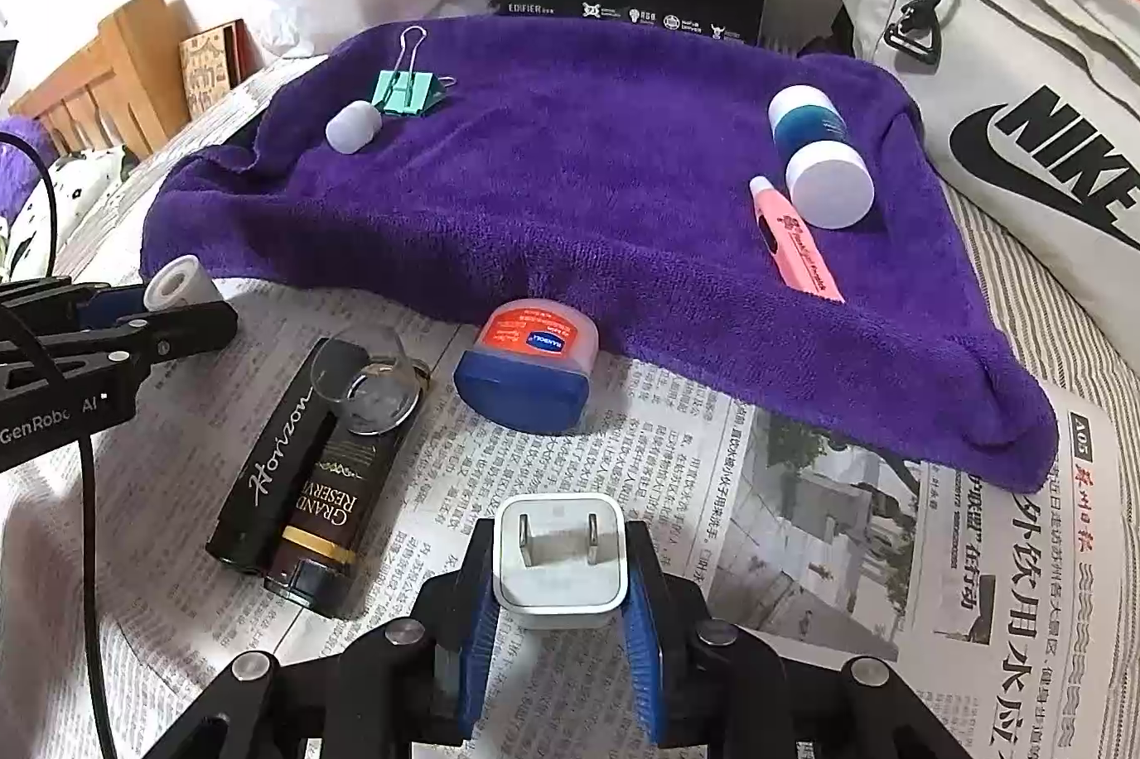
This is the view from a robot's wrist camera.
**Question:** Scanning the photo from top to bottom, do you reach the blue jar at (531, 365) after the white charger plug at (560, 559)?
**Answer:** No

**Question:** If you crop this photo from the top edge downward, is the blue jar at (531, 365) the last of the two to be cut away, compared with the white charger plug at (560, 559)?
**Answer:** No

